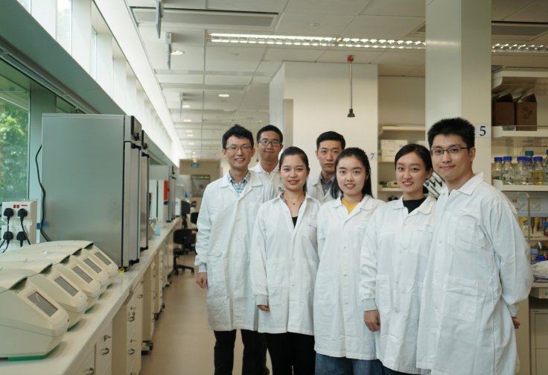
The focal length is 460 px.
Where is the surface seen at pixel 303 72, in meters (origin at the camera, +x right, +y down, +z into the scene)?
(0.38, -1.49, 6.00)

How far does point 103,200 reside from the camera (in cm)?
270

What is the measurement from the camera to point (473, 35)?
11.3 feet

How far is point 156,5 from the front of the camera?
375 cm

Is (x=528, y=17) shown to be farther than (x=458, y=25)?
Yes

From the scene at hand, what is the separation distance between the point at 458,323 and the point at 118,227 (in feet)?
6.21

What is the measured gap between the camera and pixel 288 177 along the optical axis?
2.42 meters

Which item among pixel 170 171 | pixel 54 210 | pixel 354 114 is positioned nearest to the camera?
pixel 54 210

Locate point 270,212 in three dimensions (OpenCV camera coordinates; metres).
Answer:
(-0.02, 0.13, 2.43)

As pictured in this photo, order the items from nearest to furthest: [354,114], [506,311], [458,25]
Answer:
[506,311] → [458,25] → [354,114]

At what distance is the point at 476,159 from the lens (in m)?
3.40

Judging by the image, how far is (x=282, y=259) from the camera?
2.33 m

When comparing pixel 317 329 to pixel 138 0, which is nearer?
pixel 317 329

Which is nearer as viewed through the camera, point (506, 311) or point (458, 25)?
point (506, 311)

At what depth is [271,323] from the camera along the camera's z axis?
2.31 metres

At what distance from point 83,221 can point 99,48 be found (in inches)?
119

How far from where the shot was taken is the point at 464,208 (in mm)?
1874

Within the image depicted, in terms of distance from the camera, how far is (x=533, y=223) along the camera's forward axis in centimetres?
339

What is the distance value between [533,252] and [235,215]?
2.24 meters

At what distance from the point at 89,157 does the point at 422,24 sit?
11.6 feet

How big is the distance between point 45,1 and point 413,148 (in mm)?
2879

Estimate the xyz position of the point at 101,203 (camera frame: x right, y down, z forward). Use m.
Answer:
(-1.01, 0.09, 2.70)

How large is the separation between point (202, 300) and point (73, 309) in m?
4.20
